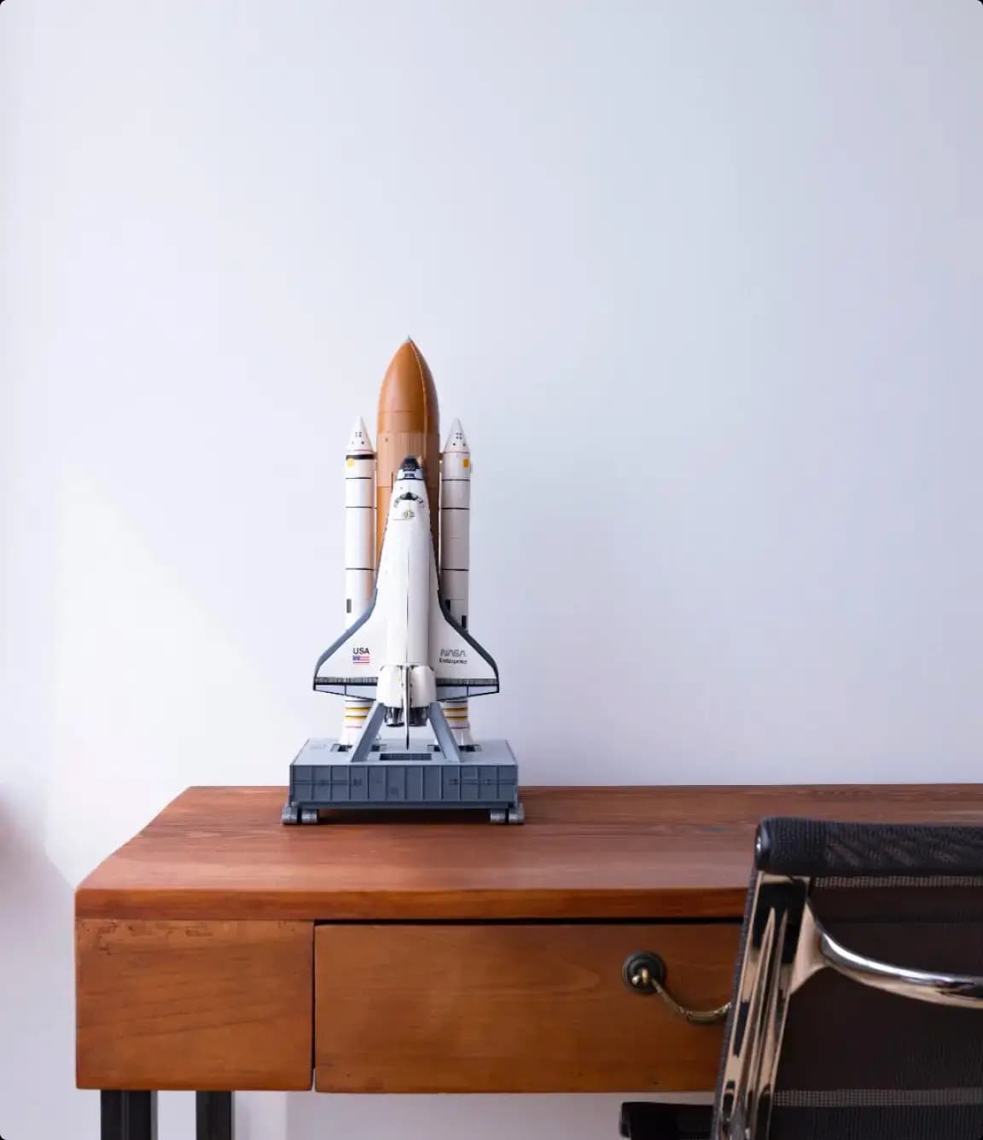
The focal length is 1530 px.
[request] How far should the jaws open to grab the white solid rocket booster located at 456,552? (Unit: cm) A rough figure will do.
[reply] 3 cm
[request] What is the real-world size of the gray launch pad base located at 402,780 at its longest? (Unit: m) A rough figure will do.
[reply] 0.21 m
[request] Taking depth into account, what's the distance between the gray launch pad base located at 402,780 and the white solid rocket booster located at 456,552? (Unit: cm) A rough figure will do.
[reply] 23 cm
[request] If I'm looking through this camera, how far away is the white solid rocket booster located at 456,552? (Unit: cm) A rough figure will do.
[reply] 151 cm
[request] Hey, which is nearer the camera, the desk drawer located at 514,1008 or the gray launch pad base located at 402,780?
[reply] the desk drawer
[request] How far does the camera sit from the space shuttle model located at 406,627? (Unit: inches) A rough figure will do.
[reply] 57 in
